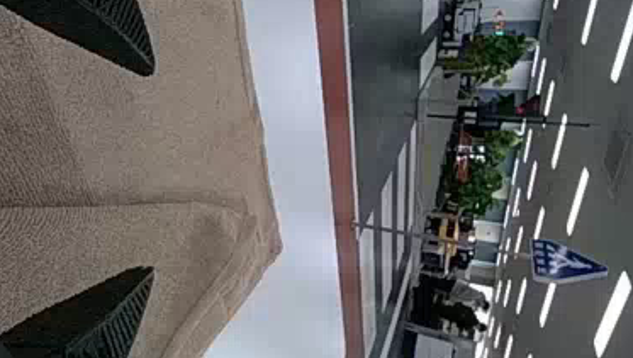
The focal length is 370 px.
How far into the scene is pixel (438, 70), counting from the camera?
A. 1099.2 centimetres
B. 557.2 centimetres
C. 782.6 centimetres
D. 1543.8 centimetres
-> C.
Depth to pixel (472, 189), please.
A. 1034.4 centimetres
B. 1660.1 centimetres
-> A.
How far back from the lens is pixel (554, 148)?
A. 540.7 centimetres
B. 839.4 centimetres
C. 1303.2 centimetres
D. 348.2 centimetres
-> B.
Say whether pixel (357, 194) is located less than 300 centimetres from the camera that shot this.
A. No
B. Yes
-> A.
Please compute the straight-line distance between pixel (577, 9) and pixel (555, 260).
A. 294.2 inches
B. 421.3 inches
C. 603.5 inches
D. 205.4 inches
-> A.
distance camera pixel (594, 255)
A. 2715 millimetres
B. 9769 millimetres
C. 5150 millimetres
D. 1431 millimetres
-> C.
